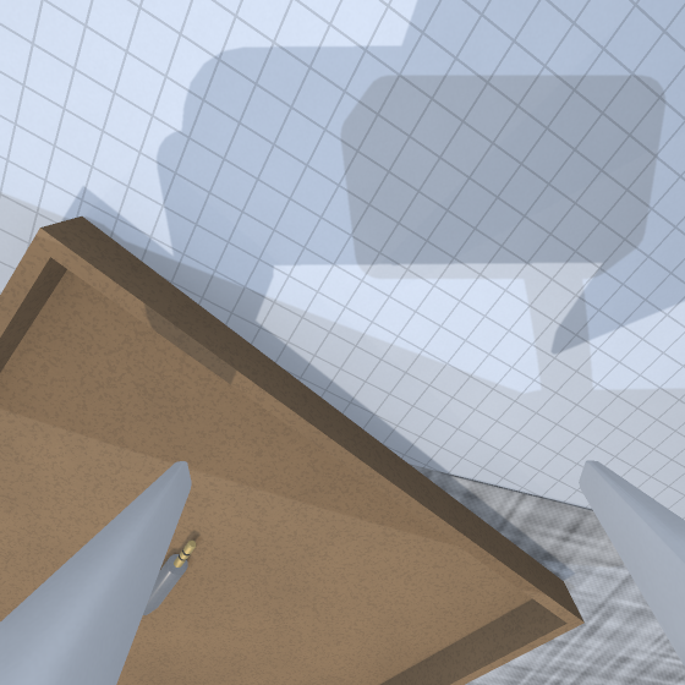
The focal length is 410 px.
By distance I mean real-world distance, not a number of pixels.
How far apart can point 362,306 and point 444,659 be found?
178 millimetres

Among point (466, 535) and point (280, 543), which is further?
point (280, 543)

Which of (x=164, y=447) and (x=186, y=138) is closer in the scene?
(x=186, y=138)

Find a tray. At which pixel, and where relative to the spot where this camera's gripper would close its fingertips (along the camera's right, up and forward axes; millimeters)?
(256, 499), offset (-42, -27, 53)

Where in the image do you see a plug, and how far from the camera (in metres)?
(169, 576), 0.158 metres

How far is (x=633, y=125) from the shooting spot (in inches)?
4.03

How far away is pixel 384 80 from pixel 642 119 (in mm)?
65

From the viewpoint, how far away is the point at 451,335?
127 millimetres

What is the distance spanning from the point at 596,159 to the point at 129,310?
12.6cm

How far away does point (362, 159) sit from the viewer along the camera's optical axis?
0.10m

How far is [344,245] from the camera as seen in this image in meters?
0.12

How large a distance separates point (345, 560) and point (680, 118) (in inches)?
7.05

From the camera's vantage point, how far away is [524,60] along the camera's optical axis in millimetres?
96

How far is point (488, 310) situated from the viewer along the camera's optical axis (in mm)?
124

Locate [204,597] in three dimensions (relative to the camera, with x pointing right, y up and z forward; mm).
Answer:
(-59, -110, 177)

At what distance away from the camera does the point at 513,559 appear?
156mm

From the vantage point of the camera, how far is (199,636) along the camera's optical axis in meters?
0.19

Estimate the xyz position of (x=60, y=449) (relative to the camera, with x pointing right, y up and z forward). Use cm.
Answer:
(-9.7, -3.7, 14.1)

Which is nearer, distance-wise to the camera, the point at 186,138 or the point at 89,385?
the point at 186,138
